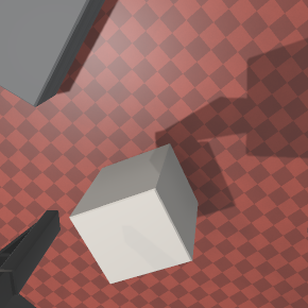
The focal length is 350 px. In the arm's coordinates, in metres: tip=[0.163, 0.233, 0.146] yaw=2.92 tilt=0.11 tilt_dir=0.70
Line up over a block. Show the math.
Block: at (138, 216)
Going straight down, the gripper lands at: (195, 146)
Offset right in the image ~ -0.026 m
Offset up in the image ~ -0.015 m
Image right, in the arm's axes = (cos(yaw), sin(yaw)) = (cos(2.92), sin(2.92)) = (-0.976, 0.220)
Image up, in the arm's axes = (-sin(yaw), cos(yaw)) = (-0.220, -0.976)
Move = offset right * image right + offset up * image up = -0.026 * (-0.976, 0.220) + (-0.015) * (-0.220, -0.976) = (0.029, 0.009) m
Goal = tip + move = (0.163, 0.233) + (0.029, 0.009) = (0.192, 0.242) m
Distance to move = sqrt(0.029**2 + 0.009**2) = 0.030 m
Lined up before the move (within 0.02 m)? 0.030 >= 0.02, so no
